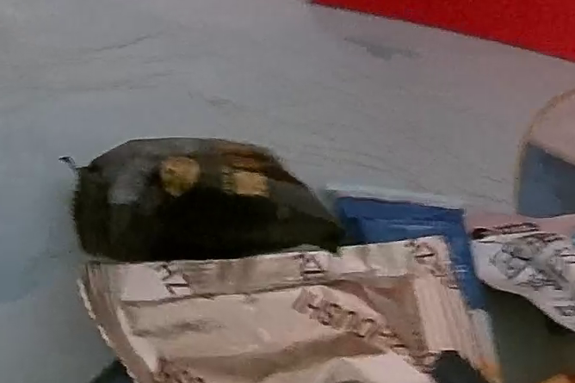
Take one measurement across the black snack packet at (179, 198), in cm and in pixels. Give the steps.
Physical span ≈ 7.1 cm
Endpoints: (72, 203), (316, 193)
Span in pixels = √((316 − 72)² + (203 − 193)²) = 244 px
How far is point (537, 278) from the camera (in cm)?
20.4
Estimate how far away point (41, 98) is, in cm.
22.1
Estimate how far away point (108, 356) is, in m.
0.173
